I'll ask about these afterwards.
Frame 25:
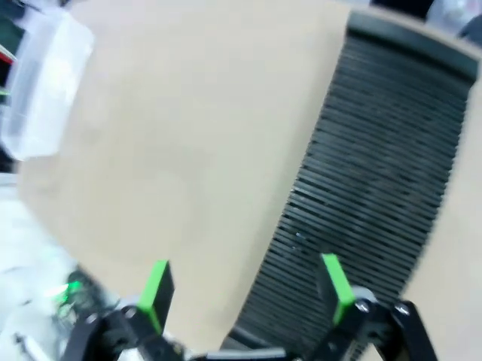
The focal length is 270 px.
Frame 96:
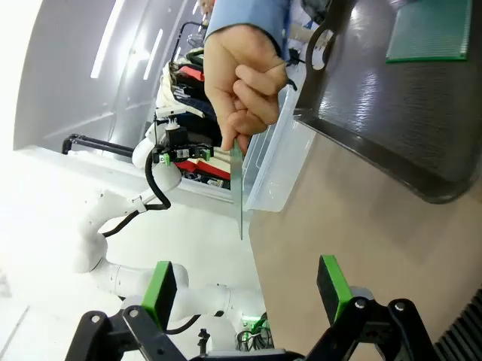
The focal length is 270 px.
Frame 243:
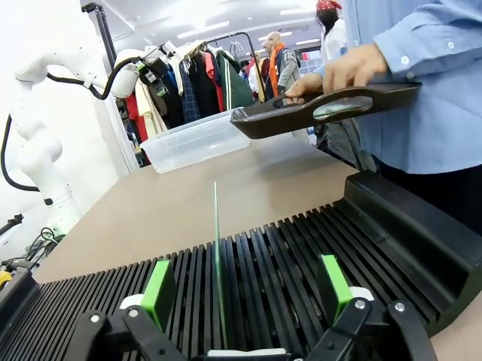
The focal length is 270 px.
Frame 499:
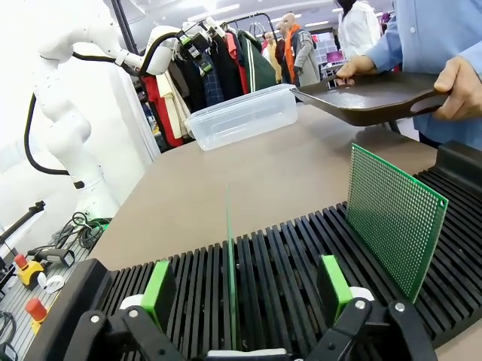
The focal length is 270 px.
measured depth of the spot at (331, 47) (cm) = 786.8
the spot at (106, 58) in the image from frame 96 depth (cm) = 287.9
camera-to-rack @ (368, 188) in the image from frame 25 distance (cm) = 28.5
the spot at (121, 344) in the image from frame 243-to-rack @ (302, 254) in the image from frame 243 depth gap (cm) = 13.1
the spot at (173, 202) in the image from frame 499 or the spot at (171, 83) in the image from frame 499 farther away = spot at (171, 83) in the image from frame 499
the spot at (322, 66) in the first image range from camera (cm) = 32.2
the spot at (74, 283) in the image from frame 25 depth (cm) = 66.8
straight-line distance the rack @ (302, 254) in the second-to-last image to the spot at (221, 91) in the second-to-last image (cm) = 178.1
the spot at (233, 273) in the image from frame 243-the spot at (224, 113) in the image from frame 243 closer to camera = spot at (233, 273) in the image from frame 243
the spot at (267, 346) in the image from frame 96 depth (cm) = 75.9
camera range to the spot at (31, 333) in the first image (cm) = 75.0
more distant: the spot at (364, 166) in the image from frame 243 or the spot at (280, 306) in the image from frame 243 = spot at (364, 166) in the image from frame 243
